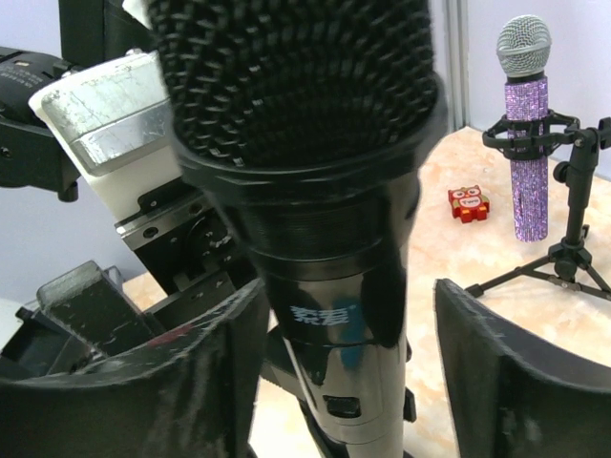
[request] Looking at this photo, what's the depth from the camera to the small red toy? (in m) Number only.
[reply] 0.614
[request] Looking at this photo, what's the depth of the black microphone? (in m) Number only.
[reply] 0.062
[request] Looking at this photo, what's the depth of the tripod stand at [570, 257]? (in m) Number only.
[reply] 0.431
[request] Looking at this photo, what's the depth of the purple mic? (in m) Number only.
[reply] 0.385
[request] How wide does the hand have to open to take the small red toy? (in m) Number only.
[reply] 0.055
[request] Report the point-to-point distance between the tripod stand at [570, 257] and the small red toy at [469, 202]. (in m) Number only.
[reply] 0.206
